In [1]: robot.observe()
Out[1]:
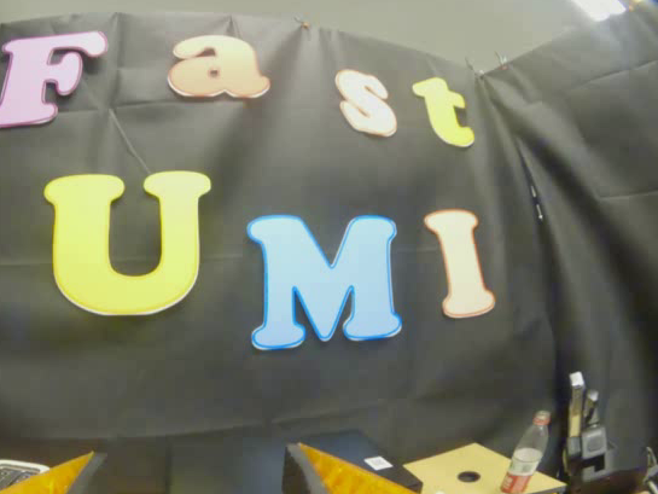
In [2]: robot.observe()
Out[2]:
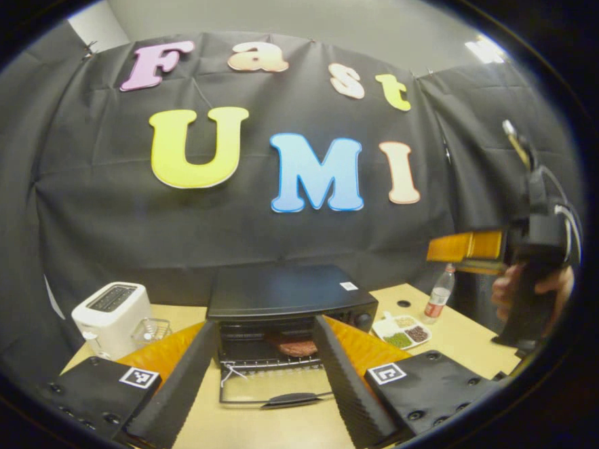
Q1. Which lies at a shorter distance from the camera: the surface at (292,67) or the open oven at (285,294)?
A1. the open oven at (285,294)

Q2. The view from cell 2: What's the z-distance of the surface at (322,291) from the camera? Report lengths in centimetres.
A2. 47.4 cm

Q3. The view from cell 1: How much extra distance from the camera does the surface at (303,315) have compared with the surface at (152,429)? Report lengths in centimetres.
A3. 20.2 cm

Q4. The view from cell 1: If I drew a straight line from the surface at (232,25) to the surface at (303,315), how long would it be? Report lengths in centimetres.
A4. 90.6 cm

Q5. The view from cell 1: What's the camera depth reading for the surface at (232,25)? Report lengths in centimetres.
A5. 91.8 cm

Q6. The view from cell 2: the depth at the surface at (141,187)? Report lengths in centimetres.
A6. 55.3 cm

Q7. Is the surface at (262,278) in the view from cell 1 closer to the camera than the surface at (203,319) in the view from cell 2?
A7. no

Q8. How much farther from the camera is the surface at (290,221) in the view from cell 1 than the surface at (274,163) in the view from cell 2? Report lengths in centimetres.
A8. 13.9 cm

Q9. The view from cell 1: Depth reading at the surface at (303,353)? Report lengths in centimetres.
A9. 80.5 cm

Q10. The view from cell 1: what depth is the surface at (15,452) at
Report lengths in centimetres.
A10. 47.4 cm

